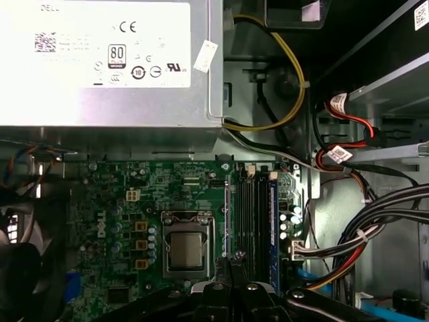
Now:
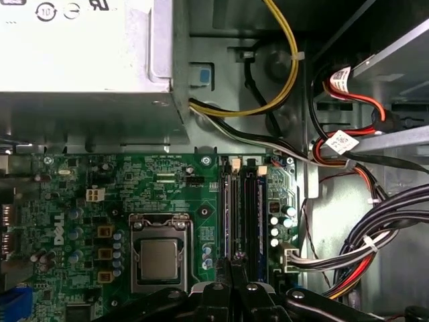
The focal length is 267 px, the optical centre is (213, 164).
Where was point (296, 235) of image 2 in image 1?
[301, 230]
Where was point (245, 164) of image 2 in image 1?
[259, 169]
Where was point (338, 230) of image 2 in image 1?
[336, 225]
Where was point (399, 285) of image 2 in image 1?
[389, 273]
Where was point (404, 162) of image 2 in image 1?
[390, 170]
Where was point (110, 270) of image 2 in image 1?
[146, 258]
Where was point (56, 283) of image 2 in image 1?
[100, 269]
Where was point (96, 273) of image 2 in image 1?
[134, 261]
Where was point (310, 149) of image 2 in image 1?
[313, 157]
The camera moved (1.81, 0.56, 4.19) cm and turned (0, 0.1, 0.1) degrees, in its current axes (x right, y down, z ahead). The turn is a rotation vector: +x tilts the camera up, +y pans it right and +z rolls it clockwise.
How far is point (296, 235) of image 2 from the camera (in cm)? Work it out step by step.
In image 1: (301, 230)
Lens distortion: small
Without the rotation = (301, 230) rotated by (0, -0.1, -0.1) degrees = (301, 230)
Parallax in x = 301 - 296 = 5 px, too small to triangulate
Depth by eye ≈ 22.5 cm
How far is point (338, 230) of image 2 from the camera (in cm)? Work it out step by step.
In image 1: (336, 225)
Lens distortion: small
Without the rotation = (336, 225) rotated by (0, -0.1, -0.1) degrees = (336, 225)
Parallax in y = 225 - 230 = -5 px, too small to triangulate
Depth by eye ≈ 24.4 cm
